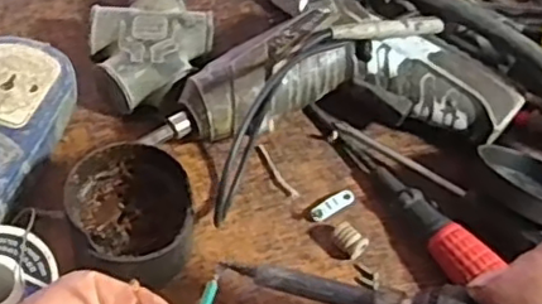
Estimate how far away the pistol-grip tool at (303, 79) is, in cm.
36.7
